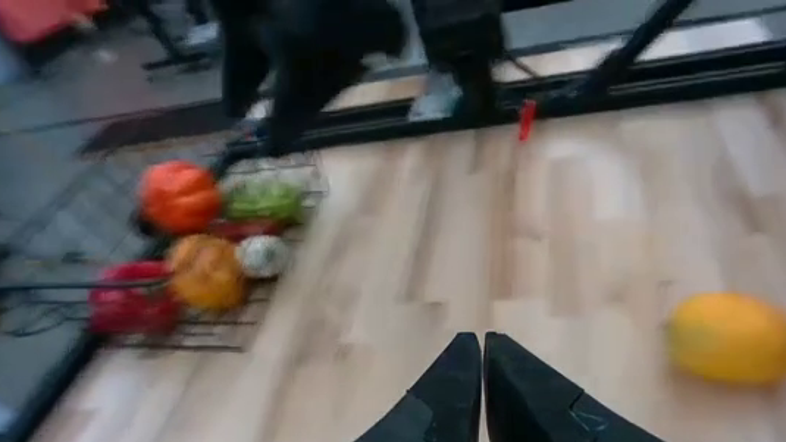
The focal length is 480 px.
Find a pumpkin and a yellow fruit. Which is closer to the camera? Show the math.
Pumpkin: pixel (179, 196), depth: about 50.3 cm
Yellow fruit: pixel (735, 342), depth: about 27.7 cm
Depths: 27.7 < 50.3
Closer to the camera: yellow fruit
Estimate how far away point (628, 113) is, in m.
0.547
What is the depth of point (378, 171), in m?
0.590
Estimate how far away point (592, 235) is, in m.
0.430
